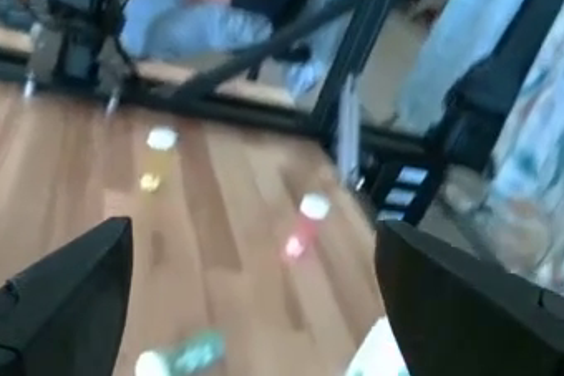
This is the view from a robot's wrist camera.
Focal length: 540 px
Is the small round bottle cap at (x=151, y=365) inside a full-height crop that spans from the image's left edge to the gripper?
Answer: Yes
Is the small round bottle cap at (x=151, y=365) inside a full-height crop that spans from the image's right edge to the gripper?
Answer: No
